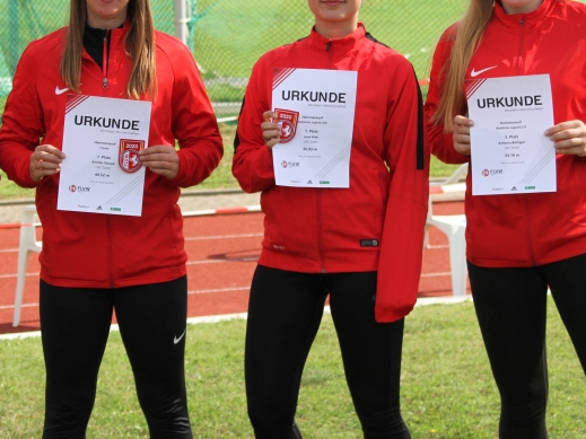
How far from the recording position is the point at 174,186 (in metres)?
3.95

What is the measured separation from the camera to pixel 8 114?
12.9 feet

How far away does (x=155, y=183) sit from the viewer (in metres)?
3.89

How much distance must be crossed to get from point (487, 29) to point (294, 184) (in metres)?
0.80

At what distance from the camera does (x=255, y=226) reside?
12.3m

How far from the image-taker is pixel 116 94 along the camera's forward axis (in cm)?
385

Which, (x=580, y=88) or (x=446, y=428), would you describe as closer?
(x=580, y=88)

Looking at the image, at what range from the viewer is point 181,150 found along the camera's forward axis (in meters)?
3.89

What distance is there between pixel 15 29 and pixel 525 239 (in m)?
10.6

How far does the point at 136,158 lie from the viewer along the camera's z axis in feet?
12.6

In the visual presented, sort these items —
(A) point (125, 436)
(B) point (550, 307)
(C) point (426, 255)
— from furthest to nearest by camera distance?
(C) point (426, 255) > (B) point (550, 307) > (A) point (125, 436)

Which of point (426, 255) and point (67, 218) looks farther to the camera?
point (426, 255)

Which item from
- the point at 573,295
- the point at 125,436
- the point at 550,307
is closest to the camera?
the point at 573,295

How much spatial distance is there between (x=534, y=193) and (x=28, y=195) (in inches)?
413

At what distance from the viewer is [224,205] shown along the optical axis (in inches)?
518

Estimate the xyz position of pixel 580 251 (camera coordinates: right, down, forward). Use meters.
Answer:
(0.87, 0.10, 3.65)

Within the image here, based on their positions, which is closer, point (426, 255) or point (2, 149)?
point (2, 149)

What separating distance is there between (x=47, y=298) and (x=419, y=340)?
3.77 metres

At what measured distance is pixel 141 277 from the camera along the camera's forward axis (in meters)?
3.81

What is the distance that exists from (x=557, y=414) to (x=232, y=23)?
9066mm

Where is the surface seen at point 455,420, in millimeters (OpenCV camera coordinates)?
(756, 936, 5583)

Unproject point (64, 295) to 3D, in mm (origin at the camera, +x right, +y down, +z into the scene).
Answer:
(-735, 244, 3802)

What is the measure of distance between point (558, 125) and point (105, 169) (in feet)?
4.67
